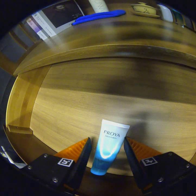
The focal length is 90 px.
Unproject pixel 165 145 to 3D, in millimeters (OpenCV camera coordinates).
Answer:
(123, 102, 107)

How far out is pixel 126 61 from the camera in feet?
0.64

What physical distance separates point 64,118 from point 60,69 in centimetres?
18.5

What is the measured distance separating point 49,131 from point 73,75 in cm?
18.4

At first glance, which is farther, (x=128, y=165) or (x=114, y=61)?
(x=114, y=61)

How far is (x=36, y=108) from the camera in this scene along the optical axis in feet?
0.79

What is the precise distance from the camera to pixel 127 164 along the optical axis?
0.12 m

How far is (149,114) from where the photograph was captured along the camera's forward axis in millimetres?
140

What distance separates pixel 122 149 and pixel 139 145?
0.165ft

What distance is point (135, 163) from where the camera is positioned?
0.199 feet

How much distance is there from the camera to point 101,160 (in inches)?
4.86

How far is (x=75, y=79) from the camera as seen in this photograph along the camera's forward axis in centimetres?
22.2

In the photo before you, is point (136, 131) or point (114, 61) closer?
point (136, 131)

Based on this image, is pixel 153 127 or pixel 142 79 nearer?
pixel 153 127

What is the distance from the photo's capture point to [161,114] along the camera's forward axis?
0.13 meters

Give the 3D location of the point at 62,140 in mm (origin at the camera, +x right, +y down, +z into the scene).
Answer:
(-87, 110, 175)

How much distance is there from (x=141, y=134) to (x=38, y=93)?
32.1 centimetres
